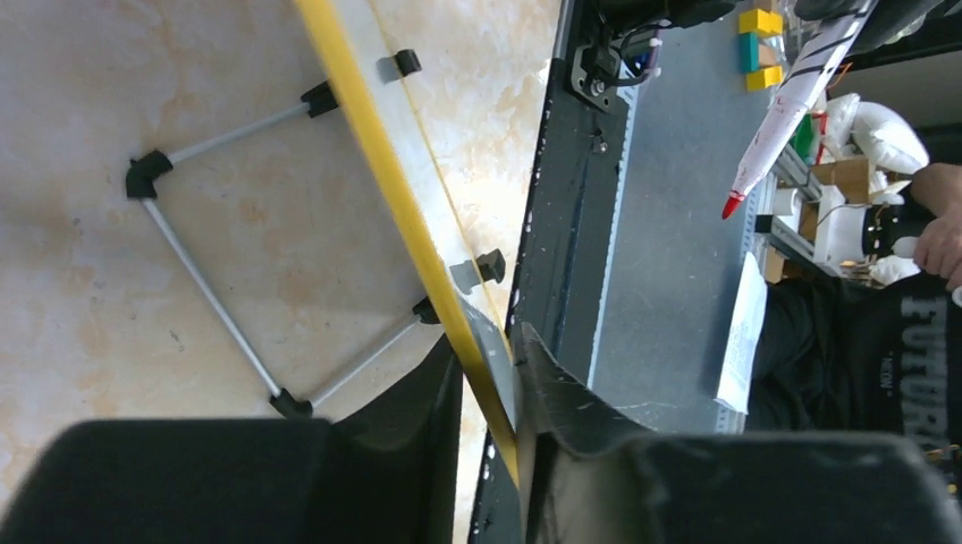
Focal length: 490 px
<question>The marker at [823, 53] left of the gripper?
a: No
b: Yes</question>
<answer>a: No</answer>
<question>How far is it, along the gripper's heading, from the fingertips to the marker at [823, 53]?
a: 25 mm
b: 46 mm</question>
<answer>b: 46 mm</answer>
